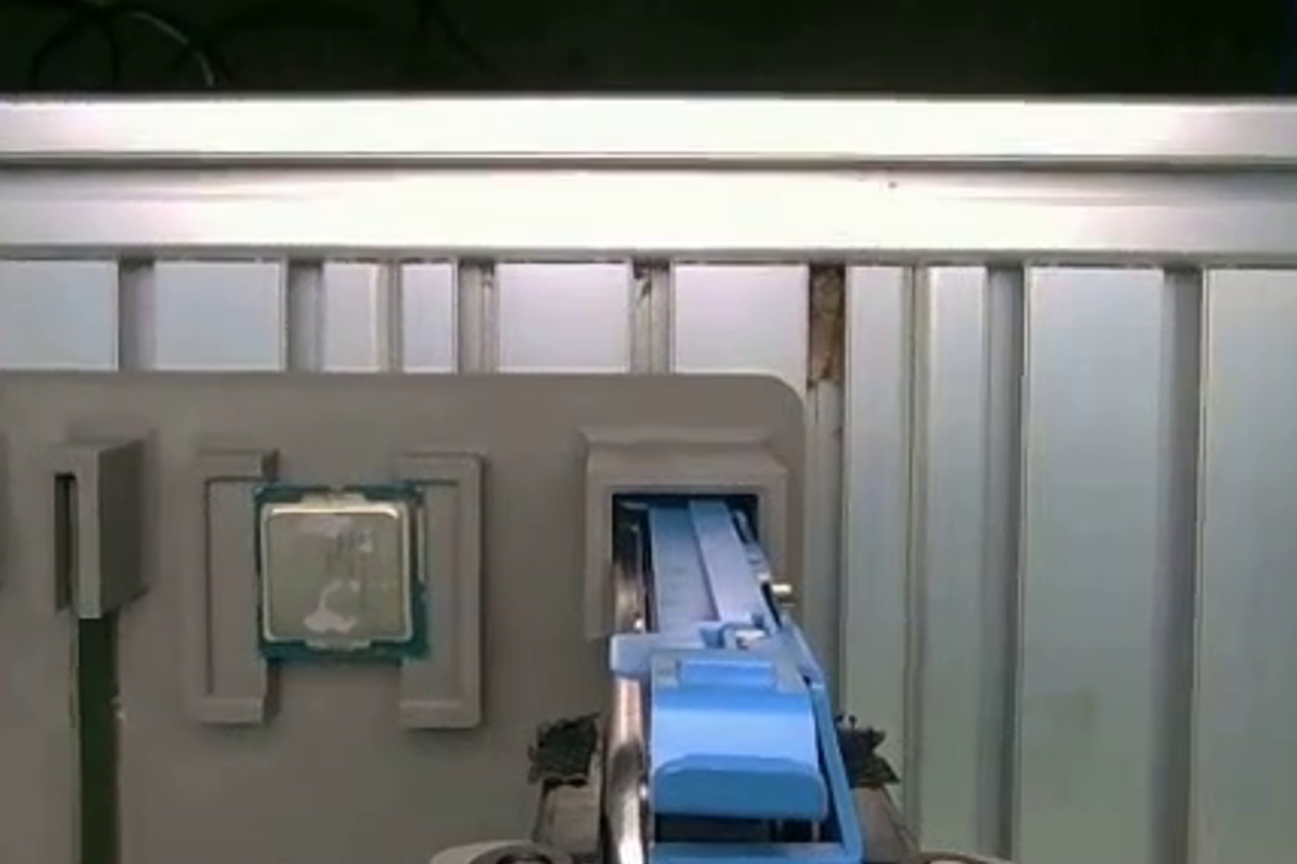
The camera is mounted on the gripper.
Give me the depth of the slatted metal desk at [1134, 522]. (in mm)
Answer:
269
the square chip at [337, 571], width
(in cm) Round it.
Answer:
3
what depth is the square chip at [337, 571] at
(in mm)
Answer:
255
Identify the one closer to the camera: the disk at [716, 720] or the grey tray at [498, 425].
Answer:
disk
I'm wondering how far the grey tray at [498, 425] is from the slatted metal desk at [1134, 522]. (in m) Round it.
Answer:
0.15
